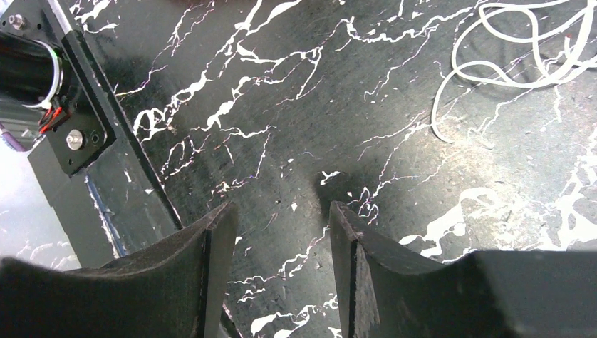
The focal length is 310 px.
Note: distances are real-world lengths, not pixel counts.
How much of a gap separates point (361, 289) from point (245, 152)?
7.19 inches

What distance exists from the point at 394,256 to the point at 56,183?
0.363 m

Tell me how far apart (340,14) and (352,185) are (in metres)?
0.122

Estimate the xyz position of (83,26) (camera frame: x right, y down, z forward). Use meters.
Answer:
(-0.212, -0.141, 0.302)

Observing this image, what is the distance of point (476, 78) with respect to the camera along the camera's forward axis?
19.3 cm

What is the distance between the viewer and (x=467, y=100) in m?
0.196

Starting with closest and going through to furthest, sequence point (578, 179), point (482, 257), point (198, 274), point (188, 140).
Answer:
1. point (482, 257)
2. point (198, 274)
3. point (578, 179)
4. point (188, 140)

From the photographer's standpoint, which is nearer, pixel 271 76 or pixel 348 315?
pixel 348 315

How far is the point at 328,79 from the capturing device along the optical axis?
8.82 inches

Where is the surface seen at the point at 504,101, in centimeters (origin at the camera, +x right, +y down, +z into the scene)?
(12.7, -4.1, 18.9)

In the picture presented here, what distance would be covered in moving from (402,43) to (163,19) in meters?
0.205

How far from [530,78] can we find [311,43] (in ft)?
0.466

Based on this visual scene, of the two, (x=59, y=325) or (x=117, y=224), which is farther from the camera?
(x=117, y=224)

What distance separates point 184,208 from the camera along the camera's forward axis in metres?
0.265

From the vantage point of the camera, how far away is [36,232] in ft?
1.072

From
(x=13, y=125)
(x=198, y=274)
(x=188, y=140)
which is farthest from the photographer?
(x=13, y=125)

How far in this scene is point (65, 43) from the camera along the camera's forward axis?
1.017 feet

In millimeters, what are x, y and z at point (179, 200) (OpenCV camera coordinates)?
(-103, 27, 266)

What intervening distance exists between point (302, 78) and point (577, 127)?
6.81 inches

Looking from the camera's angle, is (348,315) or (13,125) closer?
(348,315)

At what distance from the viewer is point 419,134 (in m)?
0.205

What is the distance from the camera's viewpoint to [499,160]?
19.0 centimetres

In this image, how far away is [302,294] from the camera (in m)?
0.231
